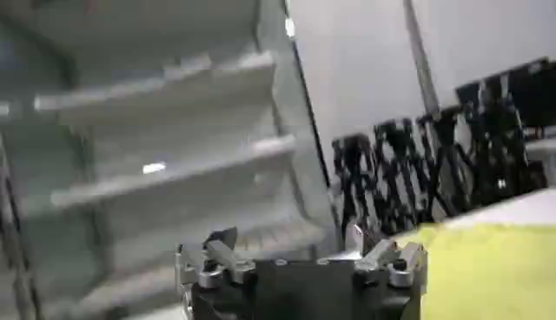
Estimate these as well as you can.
- Please report the distance between the lens and point x=47, y=267. No need to be exact.
- Around 0.9 metres
- Find the depth of point x=201, y=193. No need to be exact.
- Around 1.3 metres
- What's the straight distance from point x=47, y=267 over to point x=104, y=48? No need to be exact.
- Around 0.9 metres
- Find the real distance, not the image one, between point x=325, y=18 and point x=63, y=248. No need to be exact.
- Around 1.7 metres
- What is the depth value of point x=104, y=48? No need to be exact.
- Around 1.2 metres
- Which object has the greater depth, point x=63, y=248 or point x=325, y=18?
- Point x=325, y=18
- Find which of point x=367, y=79 and point x=30, y=194 lies farther from the camera.
- Point x=367, y=79
